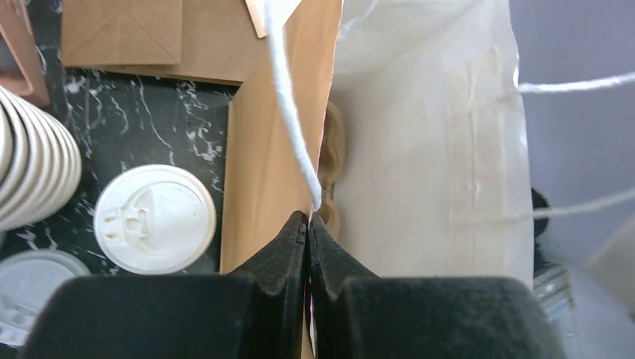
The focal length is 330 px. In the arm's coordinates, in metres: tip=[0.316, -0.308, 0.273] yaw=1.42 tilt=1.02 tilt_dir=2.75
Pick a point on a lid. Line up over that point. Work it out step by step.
Lid: pixel (155, 211)
Spot straight below the gripper: (233, 216)
Gap right in the picture ≈ -0.075 m
Gap up in the picture ≈ 0.005 m
Picture right, in the arm's axes = (cos(yaw), sin(yaw)) = (cos(1.42), sin(1.42)) = (0.150, 0.989)
Picture up, in the arm's axes = (-sin(yaw), cos(yaw)) = (-0.989, 0.150)
Move = gap right × picture right + gap up × picture up = -0.075 × (0.150, 0.989) + 0.005 × (-0.989, 0.150) = (-0.016, -0.073) m
New position = tip + move = (0.316, -0.308) + (-0.016, -0.073) = (0.300, -0.381) m
Distance to move = √((-0.016)² + (-0.073)²) = 0.075 m
Already lined up (within 0.02 m)? 0.075 ≥ 0.02, so no
